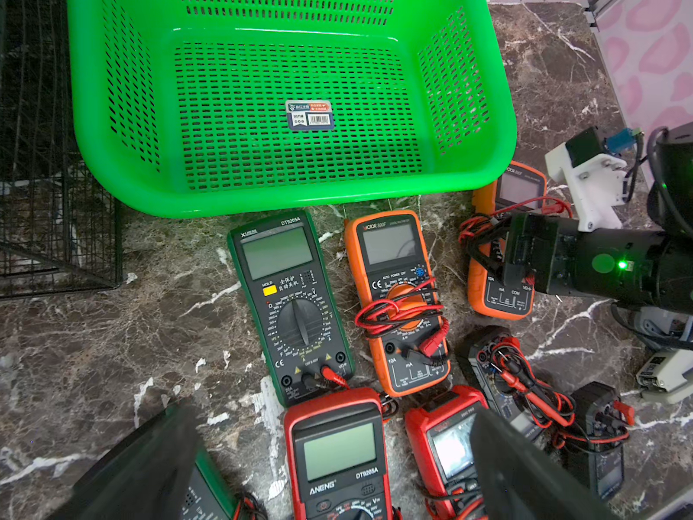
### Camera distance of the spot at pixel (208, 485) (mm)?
It's about 237 millimeters away.

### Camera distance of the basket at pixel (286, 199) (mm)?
It's about 222 millimeters away.

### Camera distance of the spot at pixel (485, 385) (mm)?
It's about 324 millimeters away.

